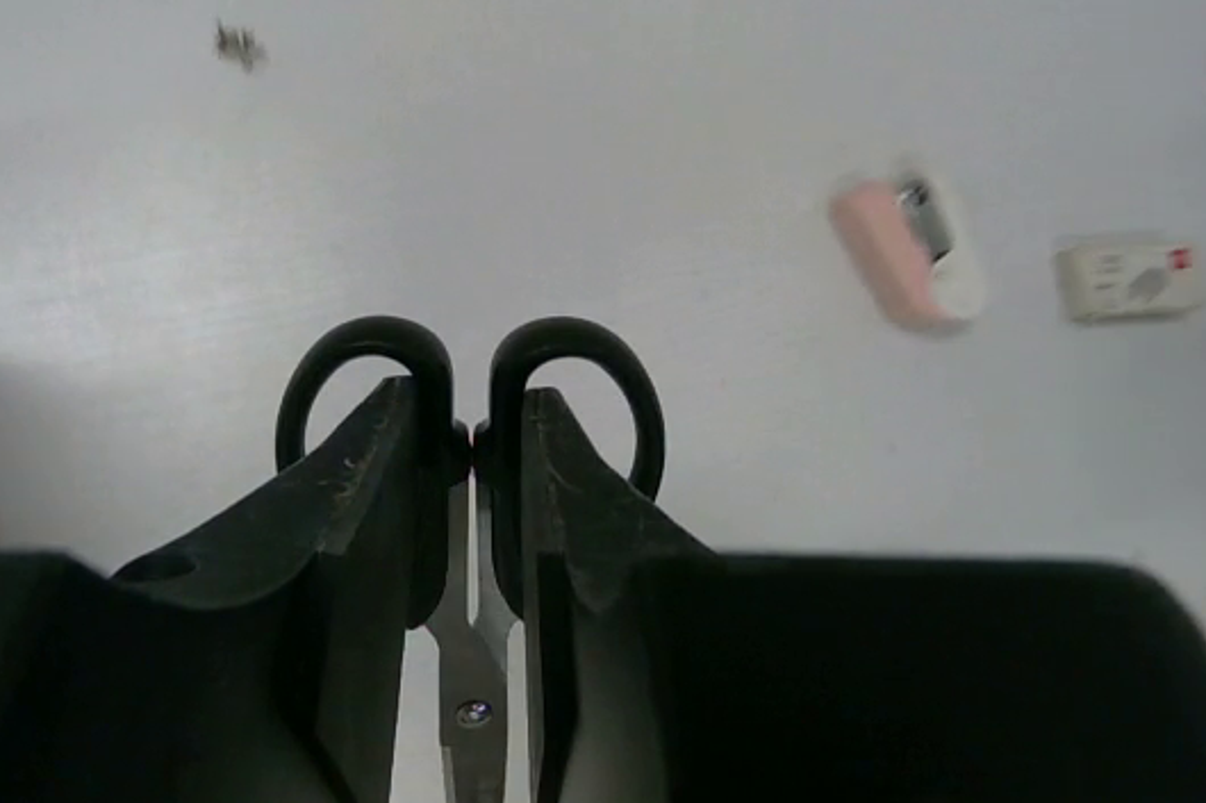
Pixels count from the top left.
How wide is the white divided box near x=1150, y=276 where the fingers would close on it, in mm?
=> 33 mm.
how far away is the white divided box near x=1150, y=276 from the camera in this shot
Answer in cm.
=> 36.8 cm.
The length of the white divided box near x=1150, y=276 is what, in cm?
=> 5.7 cm.
